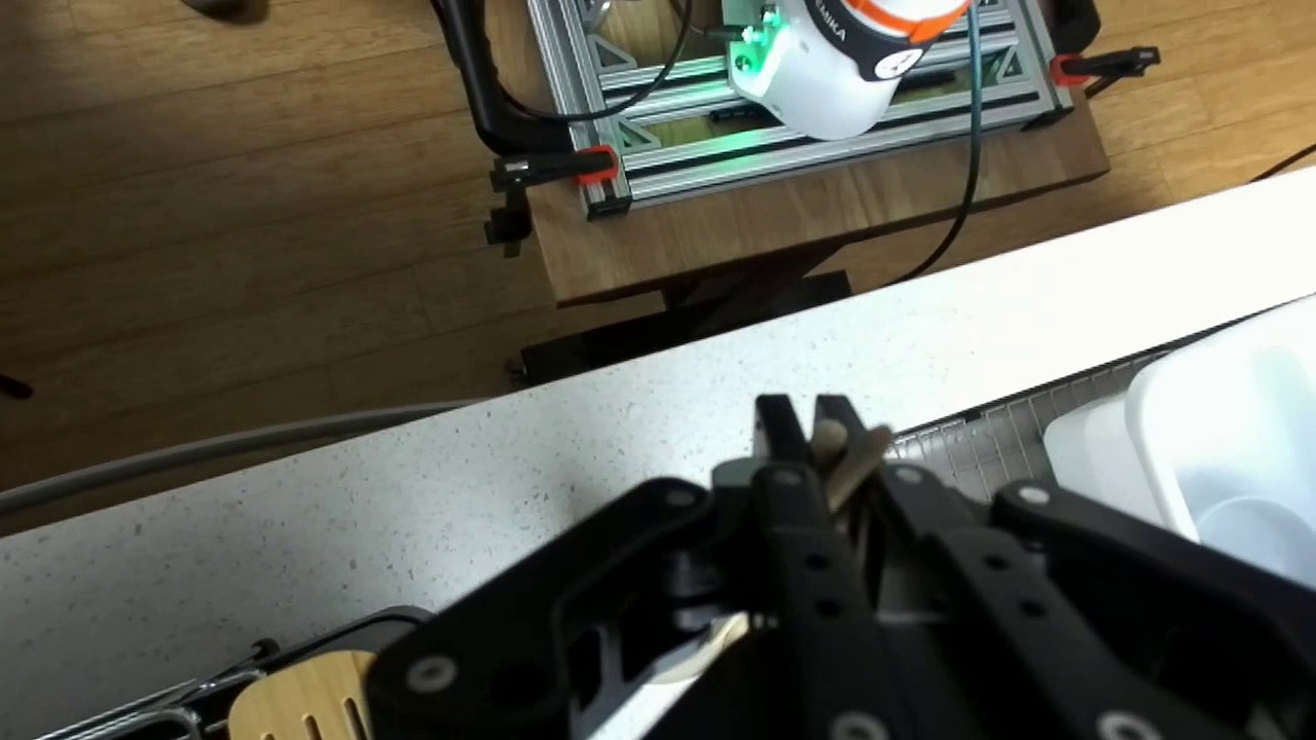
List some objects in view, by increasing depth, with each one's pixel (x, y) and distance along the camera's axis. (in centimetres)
1. aluminum frame: [585, 71], 65.6 cm
2. white plastic tub: [1213, 442], 69.9 cm
3. black clamp: [508, 225], 72.4 cm
4. black clamp: [1066, 70], 75.1 cm

